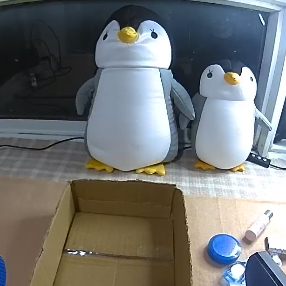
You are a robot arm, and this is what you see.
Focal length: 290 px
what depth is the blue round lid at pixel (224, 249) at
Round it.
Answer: 15 in
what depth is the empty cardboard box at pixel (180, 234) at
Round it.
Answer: 14 in
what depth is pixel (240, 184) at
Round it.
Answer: 21 in
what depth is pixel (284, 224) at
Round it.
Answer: 17 in
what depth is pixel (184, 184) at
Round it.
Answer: 20 in
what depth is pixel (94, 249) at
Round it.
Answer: 15 in
